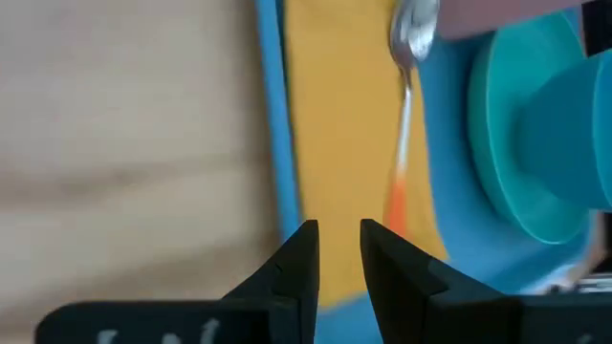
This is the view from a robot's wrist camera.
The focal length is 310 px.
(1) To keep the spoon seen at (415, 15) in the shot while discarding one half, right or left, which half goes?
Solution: Left.
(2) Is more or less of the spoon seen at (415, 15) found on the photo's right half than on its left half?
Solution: More.
